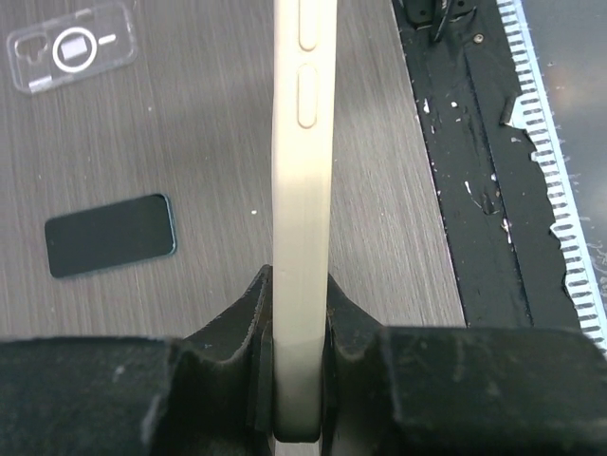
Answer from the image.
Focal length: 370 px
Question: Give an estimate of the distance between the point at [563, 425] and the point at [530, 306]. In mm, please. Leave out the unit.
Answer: 387

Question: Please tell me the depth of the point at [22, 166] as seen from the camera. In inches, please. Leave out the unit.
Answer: 17.0

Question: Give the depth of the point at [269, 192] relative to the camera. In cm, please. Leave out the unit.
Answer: 39.8

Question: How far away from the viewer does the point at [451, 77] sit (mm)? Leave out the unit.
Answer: 388

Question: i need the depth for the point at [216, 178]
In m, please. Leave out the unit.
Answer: 0.406

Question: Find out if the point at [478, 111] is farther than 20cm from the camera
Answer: Yes

